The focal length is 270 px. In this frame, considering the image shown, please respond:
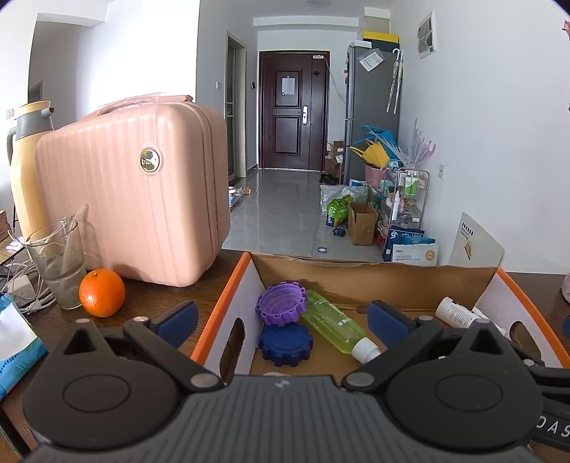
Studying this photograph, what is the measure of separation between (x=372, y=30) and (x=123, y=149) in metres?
3.57

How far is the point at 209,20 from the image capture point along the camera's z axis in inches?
78.77

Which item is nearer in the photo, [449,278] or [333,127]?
[449,278]

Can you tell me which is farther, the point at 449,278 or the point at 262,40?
the point at 262,40

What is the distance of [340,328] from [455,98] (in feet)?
5.21

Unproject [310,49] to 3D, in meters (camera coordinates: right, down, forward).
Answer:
(0.421, -3.029, 3.514)

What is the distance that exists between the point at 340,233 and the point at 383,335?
2.17 meters

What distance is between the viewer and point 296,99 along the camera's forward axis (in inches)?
156.52

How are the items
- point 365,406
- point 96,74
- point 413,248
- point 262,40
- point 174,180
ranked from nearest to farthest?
point 365,406
point 174,180
point 413,248
point 96,74
point 262,40

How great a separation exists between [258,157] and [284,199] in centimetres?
172.8

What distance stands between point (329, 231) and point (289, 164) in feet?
8.04

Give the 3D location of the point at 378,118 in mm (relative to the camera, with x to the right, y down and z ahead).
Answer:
(975, -1225, 2429)

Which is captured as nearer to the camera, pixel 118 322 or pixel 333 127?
pixel 118 322

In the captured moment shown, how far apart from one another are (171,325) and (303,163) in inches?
178.30

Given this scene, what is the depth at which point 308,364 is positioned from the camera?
23.7cm

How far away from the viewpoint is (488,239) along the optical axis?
2.943 ft

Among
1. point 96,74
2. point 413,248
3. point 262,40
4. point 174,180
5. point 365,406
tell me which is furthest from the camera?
point 262,40

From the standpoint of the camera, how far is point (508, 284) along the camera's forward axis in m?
0.23

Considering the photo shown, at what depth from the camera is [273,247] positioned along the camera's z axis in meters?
2.09

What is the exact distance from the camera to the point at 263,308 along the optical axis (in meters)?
0.27

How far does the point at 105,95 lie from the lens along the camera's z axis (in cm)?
219.5

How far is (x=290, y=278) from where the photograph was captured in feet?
0.99

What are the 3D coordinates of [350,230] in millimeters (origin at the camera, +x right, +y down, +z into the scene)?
(555, -57, 2190)
